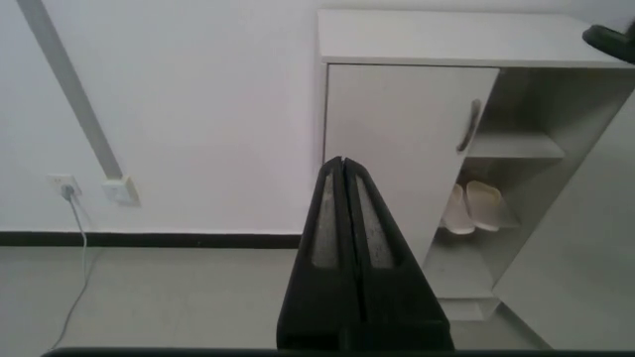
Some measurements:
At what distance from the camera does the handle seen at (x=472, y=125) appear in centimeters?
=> 50.5
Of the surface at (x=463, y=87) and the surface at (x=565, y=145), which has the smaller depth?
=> surface at (x=463, y=87)
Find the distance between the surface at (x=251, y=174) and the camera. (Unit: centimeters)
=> 93.0
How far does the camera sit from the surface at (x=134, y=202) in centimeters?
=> 100.2
